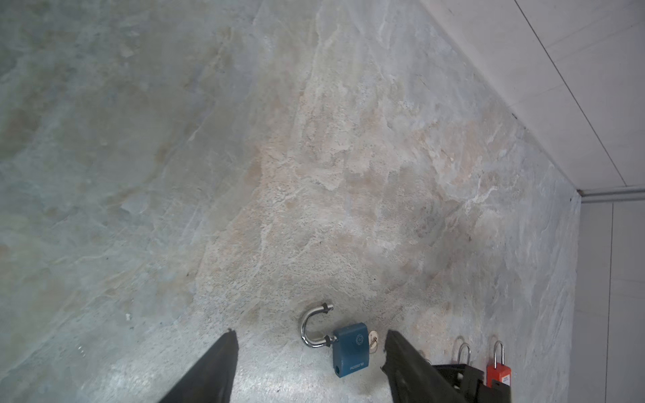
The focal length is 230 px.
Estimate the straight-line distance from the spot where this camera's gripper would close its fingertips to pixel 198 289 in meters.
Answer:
0.138

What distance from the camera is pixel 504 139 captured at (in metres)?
0.453

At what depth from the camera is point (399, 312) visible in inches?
11.90

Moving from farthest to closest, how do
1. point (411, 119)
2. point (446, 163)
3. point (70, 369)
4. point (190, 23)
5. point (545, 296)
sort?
point (545, 296)
point (446, 163)
point (411, 119)
point (190, 23)
point (70, 369)

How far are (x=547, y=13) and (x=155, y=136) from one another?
0.553m

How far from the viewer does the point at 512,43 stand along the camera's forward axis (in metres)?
0.387

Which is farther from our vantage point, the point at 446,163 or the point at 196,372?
the point at 446,163

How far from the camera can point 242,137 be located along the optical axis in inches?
8.45

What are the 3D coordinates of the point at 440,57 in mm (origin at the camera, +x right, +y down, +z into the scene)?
(208, -235, 363)

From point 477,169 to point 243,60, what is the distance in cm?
41.3

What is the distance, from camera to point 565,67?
39.9cm

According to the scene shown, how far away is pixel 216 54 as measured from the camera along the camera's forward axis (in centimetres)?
20.6

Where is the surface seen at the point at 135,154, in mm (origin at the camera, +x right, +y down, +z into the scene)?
(-137, -44, 176)

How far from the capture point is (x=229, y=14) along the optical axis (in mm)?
213

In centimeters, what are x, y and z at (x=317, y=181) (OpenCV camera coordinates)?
(0.7, -3.3, 25.1)

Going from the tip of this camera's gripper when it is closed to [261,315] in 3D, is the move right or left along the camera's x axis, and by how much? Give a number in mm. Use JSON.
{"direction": "left", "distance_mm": 46}

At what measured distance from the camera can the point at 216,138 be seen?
204mm

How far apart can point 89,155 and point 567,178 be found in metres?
0.961

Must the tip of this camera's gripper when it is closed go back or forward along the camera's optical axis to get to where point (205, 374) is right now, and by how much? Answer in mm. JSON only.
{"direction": "back", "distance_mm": 28}

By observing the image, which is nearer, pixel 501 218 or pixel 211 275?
pixel 211 275

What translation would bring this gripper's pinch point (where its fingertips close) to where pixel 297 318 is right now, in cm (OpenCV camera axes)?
(-1.3, 5.1, 14.0)

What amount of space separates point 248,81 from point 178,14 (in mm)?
70

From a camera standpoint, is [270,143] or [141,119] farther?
[270,143]

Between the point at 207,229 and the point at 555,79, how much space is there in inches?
25.16

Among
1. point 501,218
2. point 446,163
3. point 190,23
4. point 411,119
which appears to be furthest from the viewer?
point 501,218

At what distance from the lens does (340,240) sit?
26.1 cm

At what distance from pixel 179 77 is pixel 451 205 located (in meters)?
0.391
